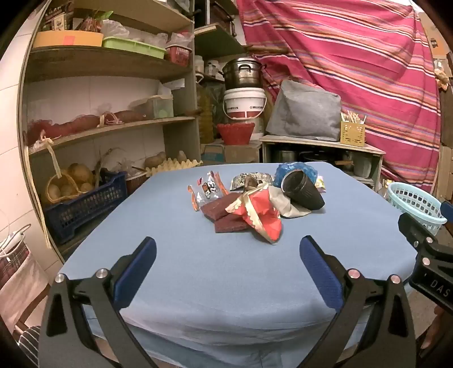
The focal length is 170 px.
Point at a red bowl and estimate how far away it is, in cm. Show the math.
Pixel: (234, 132)
Edge pixels: (219, 133), (251, 133)
Apparent size = 251 − 219 = 32 px
Real size ≈ 18.8 cm
Depth = focal length × real size ÷ apparent size = 170 × 18.8 ÷ 32 = 99.9 cm
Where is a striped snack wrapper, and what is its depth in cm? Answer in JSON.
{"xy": [208, 189], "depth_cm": 37.3}
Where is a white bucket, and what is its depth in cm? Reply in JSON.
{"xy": [244, 103], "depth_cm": 107.2}
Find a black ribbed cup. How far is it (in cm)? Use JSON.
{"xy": [304, 191], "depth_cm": 30.2}
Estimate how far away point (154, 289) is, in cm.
18.0
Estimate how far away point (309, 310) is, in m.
0.139
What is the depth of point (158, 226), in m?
0.319
